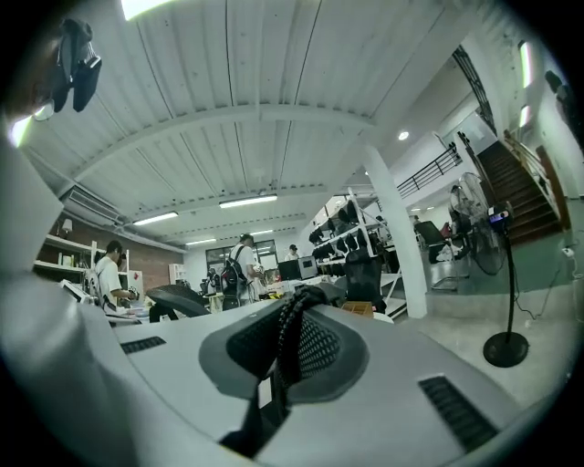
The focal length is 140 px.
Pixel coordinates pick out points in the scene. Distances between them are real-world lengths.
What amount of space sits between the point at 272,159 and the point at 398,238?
2375mm

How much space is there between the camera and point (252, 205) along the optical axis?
12.121 feet

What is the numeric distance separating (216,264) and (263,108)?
14.592 feet

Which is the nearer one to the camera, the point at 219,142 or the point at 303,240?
the point at 219,142

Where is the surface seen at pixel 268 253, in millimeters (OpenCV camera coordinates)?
(-730, 724, 4391)

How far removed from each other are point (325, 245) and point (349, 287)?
1.290 meters

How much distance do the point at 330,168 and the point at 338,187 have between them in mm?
481

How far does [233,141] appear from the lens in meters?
1.697

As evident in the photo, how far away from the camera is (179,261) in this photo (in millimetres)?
4099

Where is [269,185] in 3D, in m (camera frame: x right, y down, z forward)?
(-0.492, -1.028, 3.030)

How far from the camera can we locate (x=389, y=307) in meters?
1.662

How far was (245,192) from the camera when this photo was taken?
308.4cm

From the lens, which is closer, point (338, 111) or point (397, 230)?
point (338, 111)

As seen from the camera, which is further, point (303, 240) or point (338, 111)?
point (303, 240)

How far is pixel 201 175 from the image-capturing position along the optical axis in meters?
2.150

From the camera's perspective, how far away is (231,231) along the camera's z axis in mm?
4303

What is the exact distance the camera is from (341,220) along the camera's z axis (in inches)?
82.61
